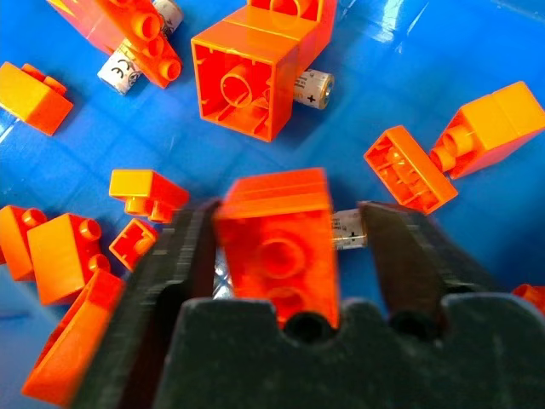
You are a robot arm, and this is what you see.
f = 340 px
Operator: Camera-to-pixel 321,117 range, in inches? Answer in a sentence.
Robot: Looking through the camera, pixel 321,117 is about 5.4 inches away.
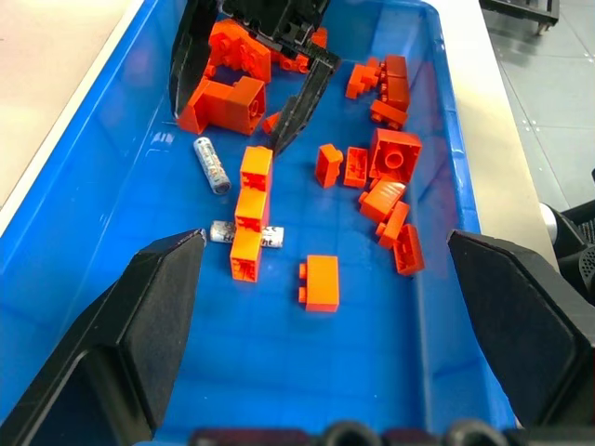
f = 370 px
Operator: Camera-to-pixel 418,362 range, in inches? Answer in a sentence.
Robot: Looking through the camera, pixel 418,362 is about 7.9 inches away.
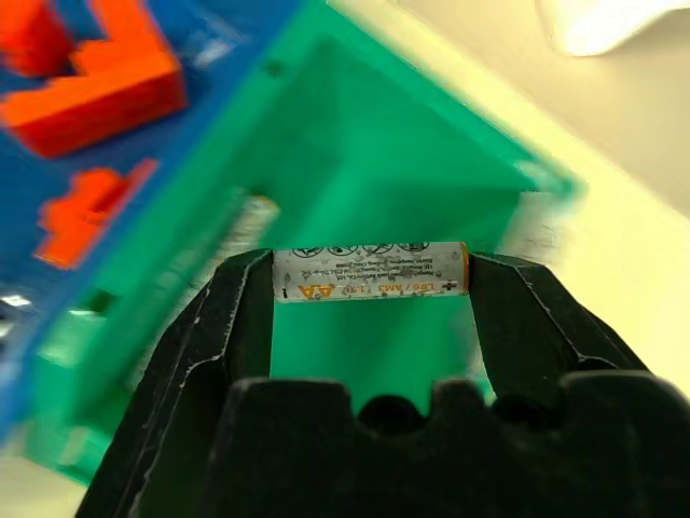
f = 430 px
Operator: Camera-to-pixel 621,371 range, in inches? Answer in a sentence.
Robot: Looking through the camera, pixel 621,371 is about 2.4 inches away.
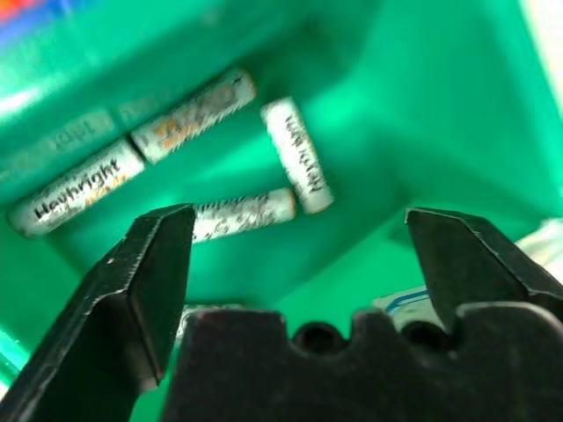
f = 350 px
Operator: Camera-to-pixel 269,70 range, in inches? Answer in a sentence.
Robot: Looking through the camera, pixel 269,70 is about 5.9 inches away.
